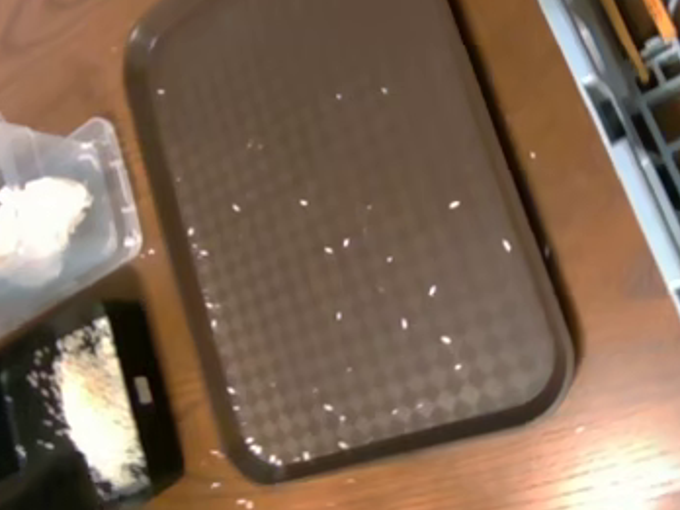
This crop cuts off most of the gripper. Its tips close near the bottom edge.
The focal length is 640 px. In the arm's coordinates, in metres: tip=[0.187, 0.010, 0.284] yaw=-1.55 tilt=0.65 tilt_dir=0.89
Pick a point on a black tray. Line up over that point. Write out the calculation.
Black tray: at (382, 333)
Spot straight below the gripper: (667, 323)
Gap right in the image ≈ -0.183 m
Gap up in the image ≈ -0.018 m
Image right, in the arm's axes = (cos(yaw), sin(yaw)) = (cos(-1.55), sin(-1.55)) = (0.021, -1.000)
Image up, in the arm's axes = (-sin(yaw), cos(yaw)) = (1.000, 0.021)
Move = gap right × image right + gap up × image up = -0.183 × (0.021, -1.000) + (-0.018) × (1.000, 0.021) = (-0.022, 0.183) m
Target = tip + move = (0.187, 0.010) + (-0.022, 0.183) = (0.165, 0.193) m
Length of the move = √((-0.022)² + 0.183²) = 0.184 m
Lined up before moving (within 0.02 m)? 0.184 ≥ 0.02, so no
